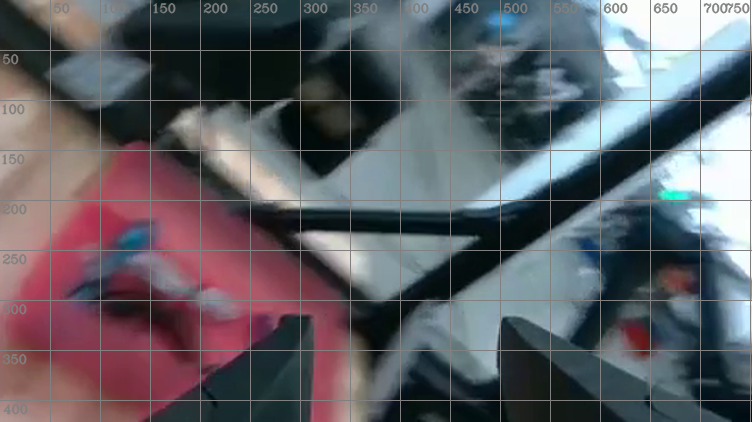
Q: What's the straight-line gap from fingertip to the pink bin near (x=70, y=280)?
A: 389 mm
